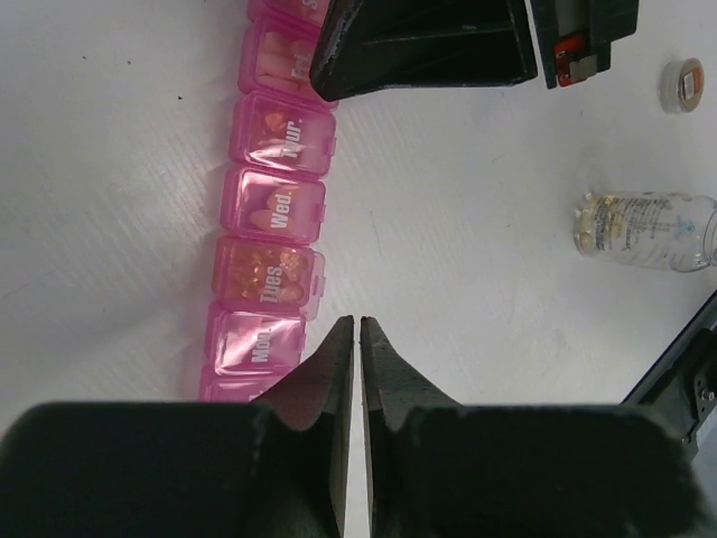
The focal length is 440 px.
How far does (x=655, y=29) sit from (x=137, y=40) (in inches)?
14.26

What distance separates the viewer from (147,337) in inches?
7.30

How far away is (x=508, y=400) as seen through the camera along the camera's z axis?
1.035 ft

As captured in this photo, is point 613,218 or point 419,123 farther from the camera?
point 613,218

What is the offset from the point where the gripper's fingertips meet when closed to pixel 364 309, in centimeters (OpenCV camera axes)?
(0.6, -0.1, 8.9)

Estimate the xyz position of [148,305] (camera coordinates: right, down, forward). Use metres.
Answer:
(-0.086, 0.011, 0.183)

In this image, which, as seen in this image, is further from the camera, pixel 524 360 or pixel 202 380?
pixel 524 360

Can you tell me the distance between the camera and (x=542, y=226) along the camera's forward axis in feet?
0.99

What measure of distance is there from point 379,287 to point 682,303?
361mm

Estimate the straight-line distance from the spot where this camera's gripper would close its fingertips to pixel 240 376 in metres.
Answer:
0.06

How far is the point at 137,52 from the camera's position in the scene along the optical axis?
16.5 cm

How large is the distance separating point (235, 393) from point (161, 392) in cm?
3.5

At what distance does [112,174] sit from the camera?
0.17 meters

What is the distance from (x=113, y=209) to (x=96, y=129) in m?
0.03

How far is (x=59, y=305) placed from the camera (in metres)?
0.17

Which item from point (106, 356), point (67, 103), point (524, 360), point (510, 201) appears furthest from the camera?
point (524, 360)

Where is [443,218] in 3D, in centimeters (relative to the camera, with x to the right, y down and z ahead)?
(4.9, -3.5, 25.6)

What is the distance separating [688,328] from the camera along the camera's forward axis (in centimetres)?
44.7

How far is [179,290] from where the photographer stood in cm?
18.9

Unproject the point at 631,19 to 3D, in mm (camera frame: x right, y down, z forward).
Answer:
(66, -63, 105)

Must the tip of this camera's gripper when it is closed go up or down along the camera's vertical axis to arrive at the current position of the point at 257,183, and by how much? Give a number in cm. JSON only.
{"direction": "up", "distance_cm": 5.6}

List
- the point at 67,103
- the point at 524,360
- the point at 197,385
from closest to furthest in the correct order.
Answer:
the point at 67,103 < the point at 197,385 < the point at 524,360

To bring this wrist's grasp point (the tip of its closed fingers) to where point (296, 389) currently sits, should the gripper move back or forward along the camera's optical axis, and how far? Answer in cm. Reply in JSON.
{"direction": "back", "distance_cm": 6.2}

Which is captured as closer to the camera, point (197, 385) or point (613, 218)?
point (197, 385)

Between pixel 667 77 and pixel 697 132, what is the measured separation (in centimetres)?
7.3

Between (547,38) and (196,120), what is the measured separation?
0.433 ft

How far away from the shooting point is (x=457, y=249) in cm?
26.6
